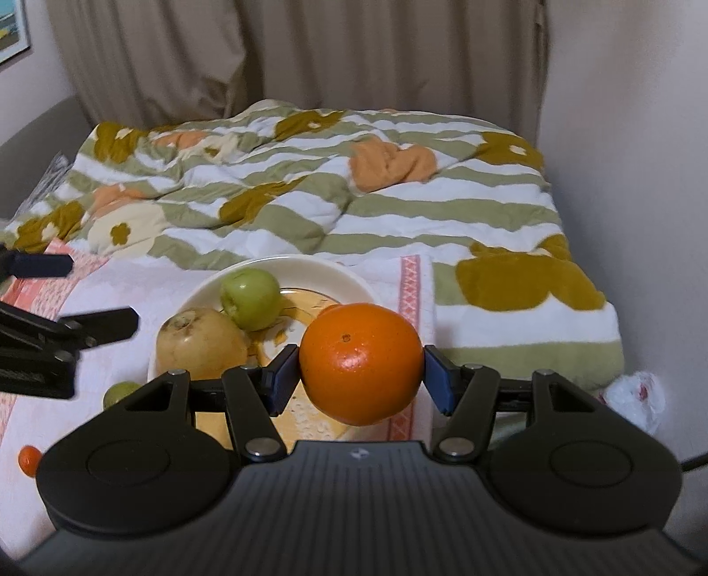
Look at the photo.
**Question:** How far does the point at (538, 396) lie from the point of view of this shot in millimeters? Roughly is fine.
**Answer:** Roughly 73mm from the viewpoint.

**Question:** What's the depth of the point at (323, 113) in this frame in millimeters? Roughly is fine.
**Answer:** The camera is 1137mm from the point at (323, 113).

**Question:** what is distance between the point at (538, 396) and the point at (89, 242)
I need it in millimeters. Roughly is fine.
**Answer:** It comes to 1014mm.

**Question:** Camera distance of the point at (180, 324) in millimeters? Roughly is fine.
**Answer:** Estimated at 214mm.

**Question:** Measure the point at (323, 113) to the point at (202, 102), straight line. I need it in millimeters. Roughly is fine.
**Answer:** Straight line: 553mm.

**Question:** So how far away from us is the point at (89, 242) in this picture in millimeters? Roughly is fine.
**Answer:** That's 692mm.

